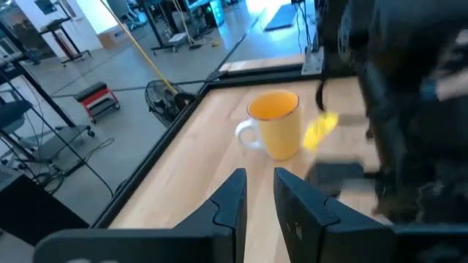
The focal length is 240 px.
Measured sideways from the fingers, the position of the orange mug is 5.5 centimeters to the right.
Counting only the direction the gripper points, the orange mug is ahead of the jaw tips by 31.2 centimeters.
